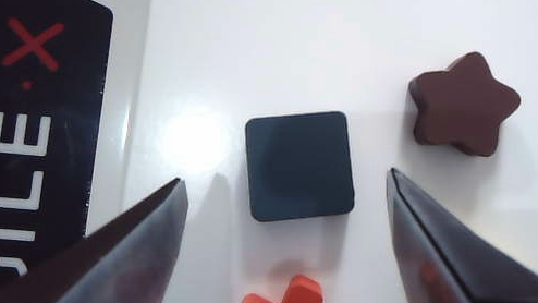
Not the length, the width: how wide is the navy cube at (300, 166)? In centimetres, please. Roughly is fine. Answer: 3
